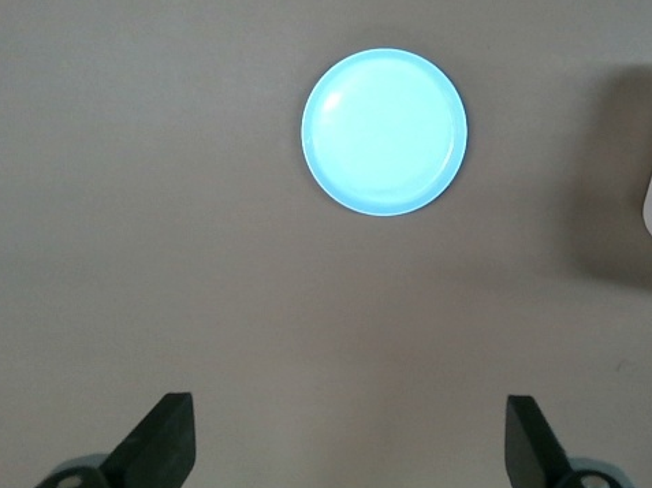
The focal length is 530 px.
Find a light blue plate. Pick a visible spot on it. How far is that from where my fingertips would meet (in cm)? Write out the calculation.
Where the fingertips would meet: pixel (349, 424), depth ≈ 16.4 cm
Light blue plate: pixel (383, 116), depth ≈ 60.6 cm
Ahead = object depth − fingertip depth = 60.6 − 16.4 = 44.2 cm
Right of the fingertips ≈ 1.1 cm
Down from the fingertips ≈ -18.5 cm
Total distance = √(ahead² + right² + down²) = √(44.2² + 1.1² + (-18.5)²) = 47.9 cm
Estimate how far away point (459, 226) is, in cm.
63.5
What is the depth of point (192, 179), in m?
0.626
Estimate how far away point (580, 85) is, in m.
0.603
